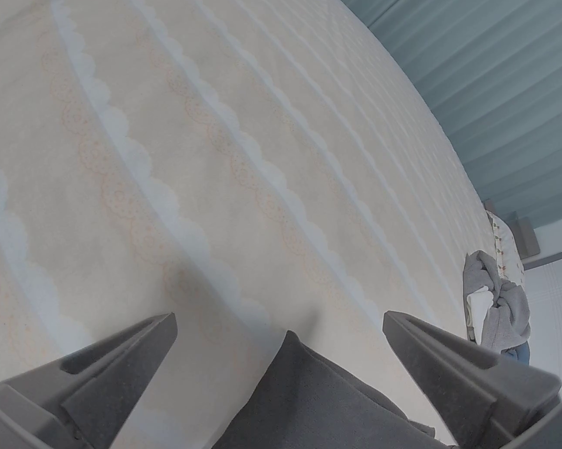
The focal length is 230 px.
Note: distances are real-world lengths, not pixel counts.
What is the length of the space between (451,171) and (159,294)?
82.0cm

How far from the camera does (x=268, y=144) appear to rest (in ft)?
0.563

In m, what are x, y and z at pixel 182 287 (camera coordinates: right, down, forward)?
(-0.050, 0.033, 0.108)

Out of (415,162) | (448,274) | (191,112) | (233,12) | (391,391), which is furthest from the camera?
(415,162)

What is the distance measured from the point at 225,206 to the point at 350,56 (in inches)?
18.48

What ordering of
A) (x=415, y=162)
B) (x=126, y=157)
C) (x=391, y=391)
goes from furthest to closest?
(x=415, y=162), (x=391, y=391), (x=126, y=157)

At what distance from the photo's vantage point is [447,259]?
33.6 cm

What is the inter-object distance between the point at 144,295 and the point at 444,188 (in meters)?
0.599

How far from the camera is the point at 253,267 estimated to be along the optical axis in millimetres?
135

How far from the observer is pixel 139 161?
0.111 m

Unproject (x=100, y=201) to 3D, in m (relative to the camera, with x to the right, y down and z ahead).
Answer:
(-0.092, -0.010, 0.094)

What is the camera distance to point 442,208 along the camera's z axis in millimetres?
398

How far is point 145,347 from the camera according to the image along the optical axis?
2.65 inches

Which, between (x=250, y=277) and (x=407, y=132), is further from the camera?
(x=407, y=132)

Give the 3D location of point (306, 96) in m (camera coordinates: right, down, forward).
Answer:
(0.029, -0.143, 0.227)

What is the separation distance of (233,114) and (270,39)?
0.546 ft

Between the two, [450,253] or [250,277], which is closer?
[250,277]

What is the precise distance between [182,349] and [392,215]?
25.1 cm

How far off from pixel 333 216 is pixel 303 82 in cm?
16.9

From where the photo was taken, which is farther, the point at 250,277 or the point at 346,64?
the point at 346,64

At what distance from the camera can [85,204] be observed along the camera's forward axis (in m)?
0.089

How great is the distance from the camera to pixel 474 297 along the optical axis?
0.326 meters

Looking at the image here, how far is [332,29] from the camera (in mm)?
408
